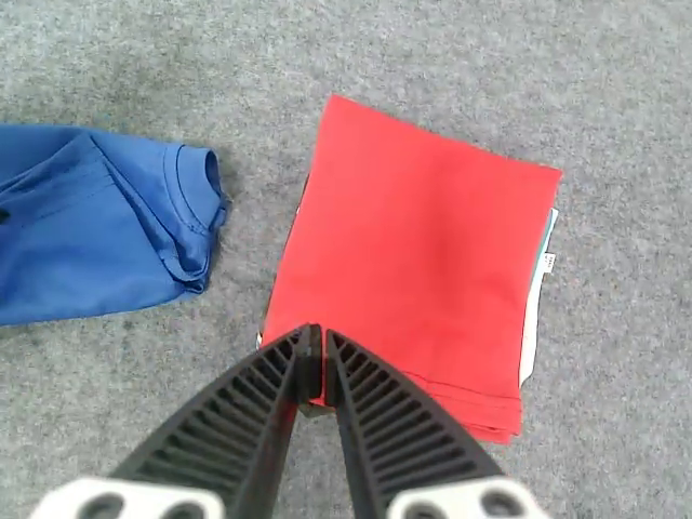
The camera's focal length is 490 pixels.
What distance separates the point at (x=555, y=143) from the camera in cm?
About 40.2 cm.
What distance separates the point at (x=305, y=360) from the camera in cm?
About 12.3 cm.
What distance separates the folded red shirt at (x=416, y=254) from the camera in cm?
About 28.3 cm.
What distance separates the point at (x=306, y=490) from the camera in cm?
About 30.8 cm.
